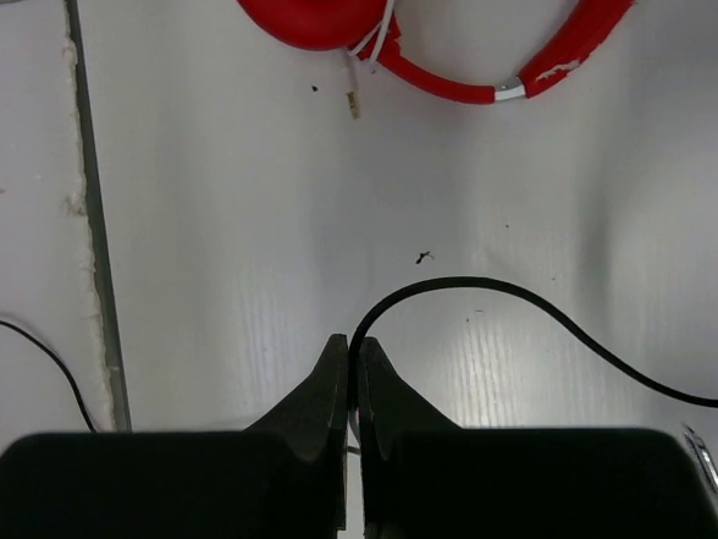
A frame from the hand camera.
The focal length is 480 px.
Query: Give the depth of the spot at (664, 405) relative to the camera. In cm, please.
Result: around 25.1 cm
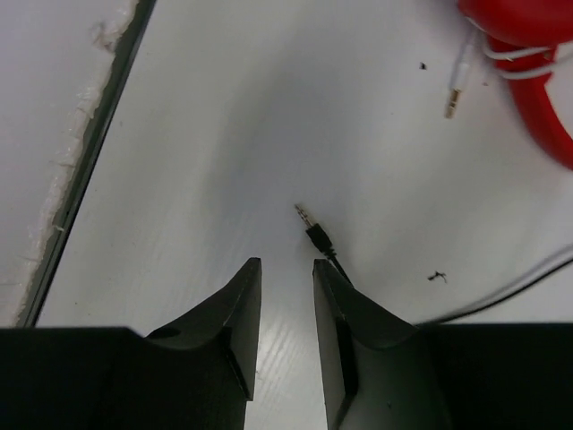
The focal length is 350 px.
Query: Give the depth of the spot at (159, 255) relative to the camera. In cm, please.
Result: around 19.2 cm
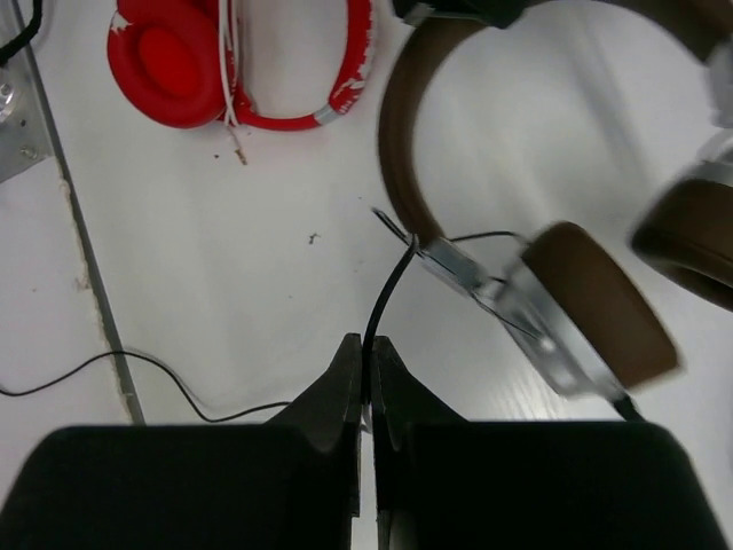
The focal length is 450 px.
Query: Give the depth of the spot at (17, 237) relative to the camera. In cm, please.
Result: around 40.8 cm
